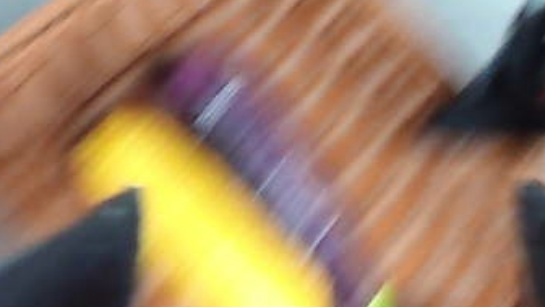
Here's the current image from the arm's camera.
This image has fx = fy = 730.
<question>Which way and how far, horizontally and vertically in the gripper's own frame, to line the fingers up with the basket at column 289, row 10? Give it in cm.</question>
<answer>2.9 cm to the left, 7.2 cm down</answer>
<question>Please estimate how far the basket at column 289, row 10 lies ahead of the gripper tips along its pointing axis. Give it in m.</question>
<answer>Approximately 0.367 m</answer>
